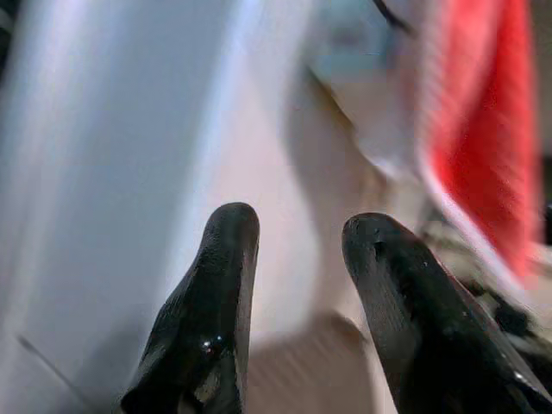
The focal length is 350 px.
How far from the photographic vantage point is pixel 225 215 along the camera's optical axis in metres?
0.088

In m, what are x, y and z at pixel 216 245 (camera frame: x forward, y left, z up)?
(0.073, 0.013, -0.009)

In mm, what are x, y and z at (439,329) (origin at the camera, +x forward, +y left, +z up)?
(57, -27, -21)

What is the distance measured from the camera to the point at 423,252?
0.228ft

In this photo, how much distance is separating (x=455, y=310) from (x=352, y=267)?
0.036m

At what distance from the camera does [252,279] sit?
3.06 inches

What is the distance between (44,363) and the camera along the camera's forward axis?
201 mm

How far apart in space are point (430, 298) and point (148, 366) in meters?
0.048

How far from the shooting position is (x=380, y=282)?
7.3 cm

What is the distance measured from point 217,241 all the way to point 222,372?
0.086 ft

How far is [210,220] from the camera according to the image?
0.090 m

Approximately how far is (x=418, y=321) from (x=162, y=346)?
4.3 centimetres

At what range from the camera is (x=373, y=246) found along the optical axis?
0.077 m

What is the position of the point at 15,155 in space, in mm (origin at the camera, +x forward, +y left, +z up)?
(222, 167, 30)

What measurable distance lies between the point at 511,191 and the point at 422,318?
0.708ft

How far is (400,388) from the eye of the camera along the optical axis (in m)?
0.066

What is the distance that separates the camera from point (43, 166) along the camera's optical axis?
0.703ft
